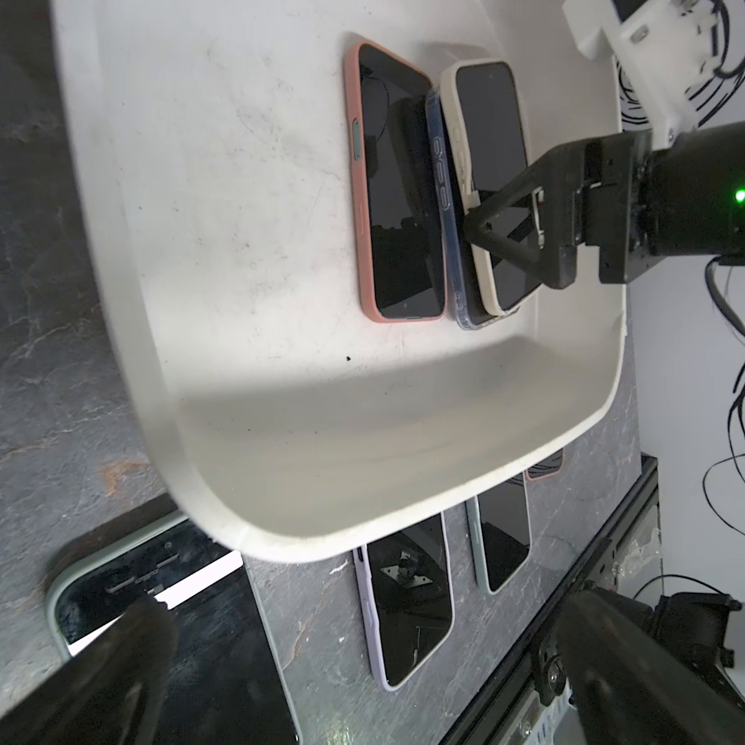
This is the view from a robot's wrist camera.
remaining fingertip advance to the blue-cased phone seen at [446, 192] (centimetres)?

23.5 cm

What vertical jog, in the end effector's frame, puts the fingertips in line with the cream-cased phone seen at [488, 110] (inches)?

up: 4.4 in

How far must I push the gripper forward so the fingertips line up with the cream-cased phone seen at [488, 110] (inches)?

10.4 in

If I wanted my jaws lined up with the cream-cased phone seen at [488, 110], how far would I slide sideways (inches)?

right: 3.3 in

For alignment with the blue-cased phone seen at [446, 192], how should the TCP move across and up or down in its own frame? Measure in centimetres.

right: 5.4 cm / up: 6.5 cm

